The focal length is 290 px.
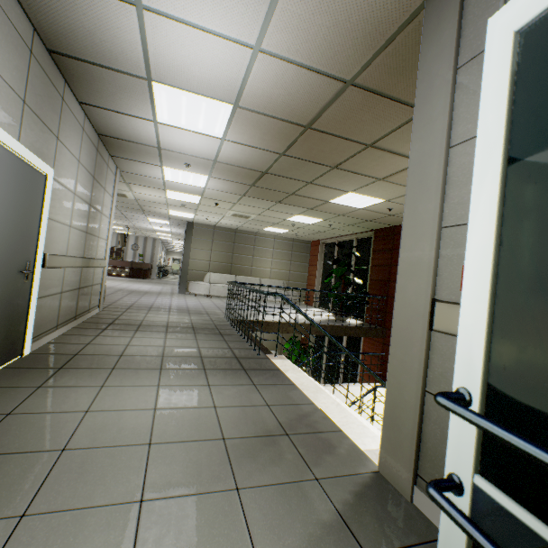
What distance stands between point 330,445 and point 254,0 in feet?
11.2

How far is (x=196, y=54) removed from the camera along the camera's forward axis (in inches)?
109

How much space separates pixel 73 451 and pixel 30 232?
7.91 ft

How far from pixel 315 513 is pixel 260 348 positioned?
336 centimetres

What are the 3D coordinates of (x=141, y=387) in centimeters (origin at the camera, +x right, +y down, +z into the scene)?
(-130, 111, 283)

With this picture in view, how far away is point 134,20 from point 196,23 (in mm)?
545

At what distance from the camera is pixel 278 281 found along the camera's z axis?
14300 mm

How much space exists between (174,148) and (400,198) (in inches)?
192

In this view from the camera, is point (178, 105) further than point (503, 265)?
Yes

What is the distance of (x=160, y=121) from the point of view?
416 cm

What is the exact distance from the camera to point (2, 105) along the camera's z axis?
2379mm

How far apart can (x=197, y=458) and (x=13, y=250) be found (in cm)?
266

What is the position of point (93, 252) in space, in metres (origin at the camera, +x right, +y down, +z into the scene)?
(-3.48, -0.41, 5.51)

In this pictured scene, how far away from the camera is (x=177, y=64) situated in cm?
294

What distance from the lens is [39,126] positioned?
300 cm

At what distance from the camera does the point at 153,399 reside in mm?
2595

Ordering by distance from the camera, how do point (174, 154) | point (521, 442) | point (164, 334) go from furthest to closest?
1. point (174, 154)
2. point (164, 334)
3. point (521, 442)

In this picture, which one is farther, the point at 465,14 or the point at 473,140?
the point at 465,14

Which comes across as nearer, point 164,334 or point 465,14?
point 465,14

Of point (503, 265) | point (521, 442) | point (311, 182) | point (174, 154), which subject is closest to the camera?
point (521, 442)

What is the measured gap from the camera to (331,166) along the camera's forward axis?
5117mm

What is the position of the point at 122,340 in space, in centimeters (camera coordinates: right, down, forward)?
(-232, 101, 439)

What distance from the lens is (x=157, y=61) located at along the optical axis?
9.63ft
